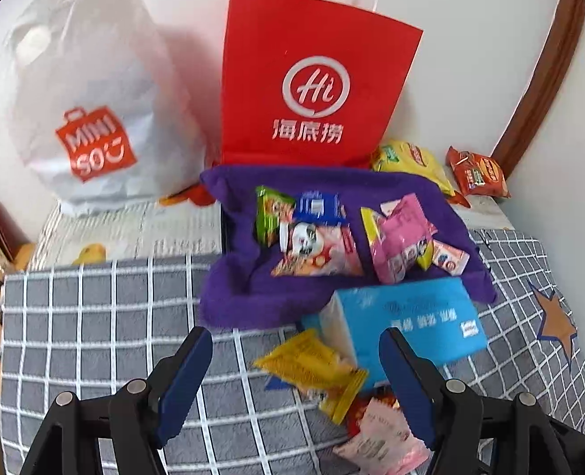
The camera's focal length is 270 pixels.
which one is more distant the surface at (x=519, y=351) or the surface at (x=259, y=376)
surface at (x=519, y=351)
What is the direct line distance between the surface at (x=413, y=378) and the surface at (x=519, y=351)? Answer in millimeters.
354
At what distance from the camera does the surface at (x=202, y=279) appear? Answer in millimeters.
267
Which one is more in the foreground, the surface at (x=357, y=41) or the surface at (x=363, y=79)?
surface at (x=357, y=41)
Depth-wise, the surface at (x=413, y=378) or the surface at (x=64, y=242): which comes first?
surface at (x=413, y=378)
